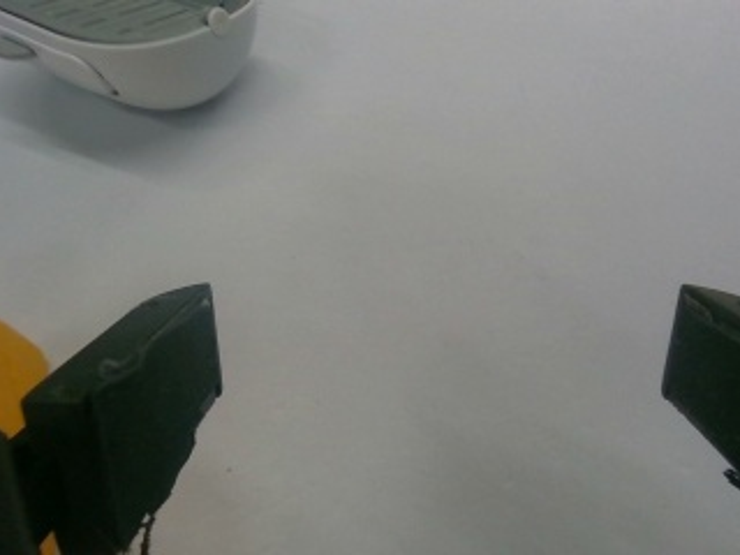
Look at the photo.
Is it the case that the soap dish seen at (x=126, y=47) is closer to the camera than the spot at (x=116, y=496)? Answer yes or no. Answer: no
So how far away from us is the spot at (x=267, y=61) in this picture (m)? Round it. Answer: The spot at (x=267, y=61) sits about 0.27 m away.
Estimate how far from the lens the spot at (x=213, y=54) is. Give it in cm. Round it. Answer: Somewhere near 21 cm.
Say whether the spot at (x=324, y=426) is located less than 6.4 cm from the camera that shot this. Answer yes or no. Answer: no
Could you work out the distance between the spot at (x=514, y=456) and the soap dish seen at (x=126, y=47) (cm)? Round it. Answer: 20 cm
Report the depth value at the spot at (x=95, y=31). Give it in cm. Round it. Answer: Approximately 21 cm.
